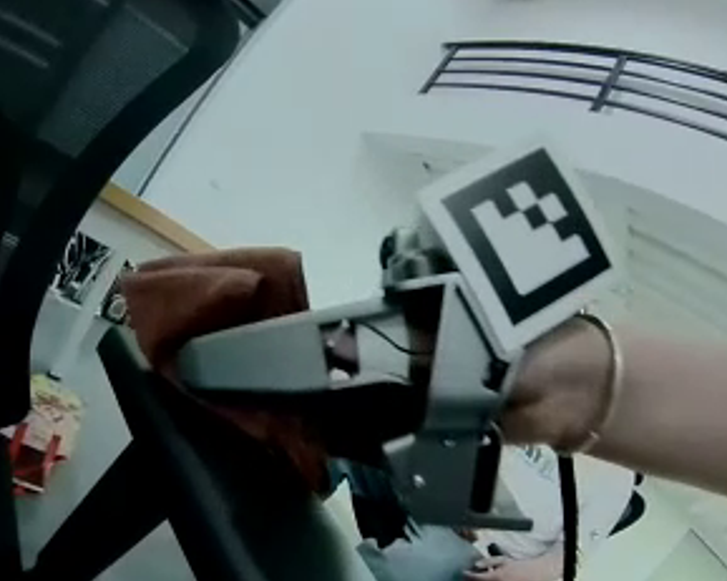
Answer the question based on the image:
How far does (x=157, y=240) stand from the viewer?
0.433 m

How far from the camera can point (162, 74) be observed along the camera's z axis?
0.345 m

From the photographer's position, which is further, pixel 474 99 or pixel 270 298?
pixel 474 99

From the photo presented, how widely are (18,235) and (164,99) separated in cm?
19.4

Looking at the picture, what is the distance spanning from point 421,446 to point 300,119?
3.198 m

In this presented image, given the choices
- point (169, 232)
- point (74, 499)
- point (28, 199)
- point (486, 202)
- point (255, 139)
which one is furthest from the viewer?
point (255, 139)

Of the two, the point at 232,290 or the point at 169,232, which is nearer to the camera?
the point at 232,290

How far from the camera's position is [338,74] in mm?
3081

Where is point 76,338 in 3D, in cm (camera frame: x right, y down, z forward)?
(-101.3, 11.2, 112.2)

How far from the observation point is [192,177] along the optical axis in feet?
8.560

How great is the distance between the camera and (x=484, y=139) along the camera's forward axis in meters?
2.672

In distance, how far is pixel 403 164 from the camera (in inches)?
149.24

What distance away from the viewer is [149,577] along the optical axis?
24.81 inches

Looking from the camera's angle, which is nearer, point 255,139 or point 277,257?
point 277,257

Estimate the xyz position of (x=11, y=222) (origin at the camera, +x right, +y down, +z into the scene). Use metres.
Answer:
(-0.286, -0.084, 0.248)

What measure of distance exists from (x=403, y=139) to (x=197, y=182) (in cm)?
159.6

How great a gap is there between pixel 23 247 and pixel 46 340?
1503mm

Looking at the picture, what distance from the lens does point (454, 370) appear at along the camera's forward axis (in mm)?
144

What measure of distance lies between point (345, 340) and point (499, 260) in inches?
2.54

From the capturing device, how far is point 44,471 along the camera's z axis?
0.624 meters

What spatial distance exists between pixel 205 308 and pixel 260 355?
0.034 metres

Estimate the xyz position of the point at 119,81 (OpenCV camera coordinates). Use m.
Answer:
(-0.205, -0.214, 0.314)

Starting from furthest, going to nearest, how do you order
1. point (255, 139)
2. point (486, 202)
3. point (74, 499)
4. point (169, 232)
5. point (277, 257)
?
point (255, 139), point (74, 499), point (169, 232), point (277, 257), point (486, 202)
